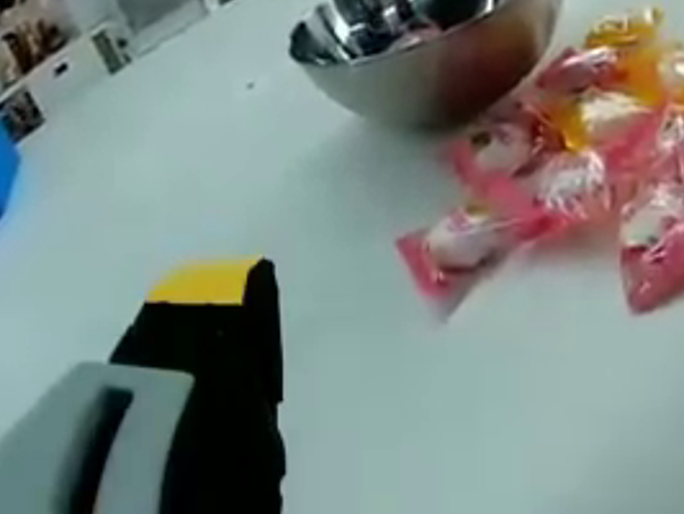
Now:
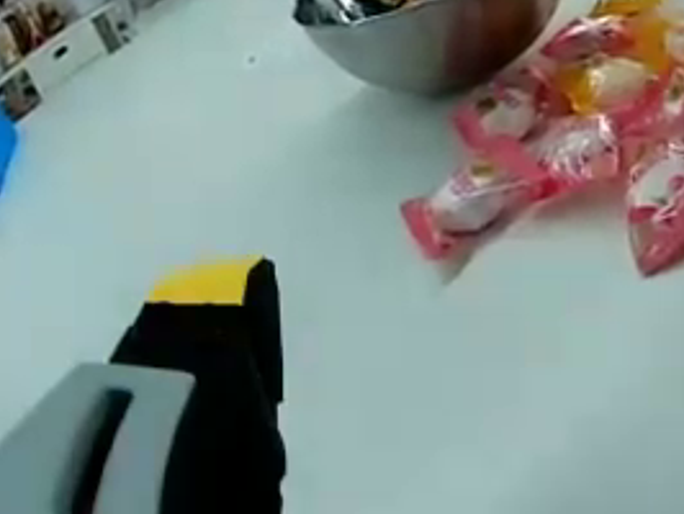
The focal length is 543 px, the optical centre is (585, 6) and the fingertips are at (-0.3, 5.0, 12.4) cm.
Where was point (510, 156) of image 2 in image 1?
[505, 192]
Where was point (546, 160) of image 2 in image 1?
[539, 197]
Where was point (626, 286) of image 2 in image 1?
[618, 327]
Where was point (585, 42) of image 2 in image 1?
[578, 74]
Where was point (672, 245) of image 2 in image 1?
[662, 284]
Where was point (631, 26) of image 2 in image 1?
[624, 59]
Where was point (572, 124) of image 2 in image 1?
[564, 162]
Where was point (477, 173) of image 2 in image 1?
[471, 211]
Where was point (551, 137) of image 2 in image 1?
[544, 174]
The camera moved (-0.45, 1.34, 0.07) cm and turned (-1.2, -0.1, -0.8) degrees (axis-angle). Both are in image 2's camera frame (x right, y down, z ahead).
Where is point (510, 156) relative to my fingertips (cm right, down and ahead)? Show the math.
Match in image 1: (505, 192)
Lens distortion: too large to triangulate
Depth ~ 25.1 cm
Right of the camera ~ -3.6 cm
Down from the camera ~ 7.2 cm
From the fingertips = (right, down, depth) - fingertips = (-3.6, 7.2, 25.1) - (-0.3, 5.0, 12.4) = (-3.3, 2.2, 12.7) cm
Between the fingers? no
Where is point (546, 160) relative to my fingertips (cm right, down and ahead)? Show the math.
Match in image 1: (539, 197)
Lens distortion: too large to triangulate
Depth ~ 24.3 cm
Right of the camera ~ -1.8 cm
Down from the camera ~ 7.1 cm
From the fingertips = (right, down, depth) - fingertips = (-1.8, 7.1, 24.3) - (-0.3, 5.0, 12.4) = (-1.5, 2.1, 11.9) cm
Between the fingers? no
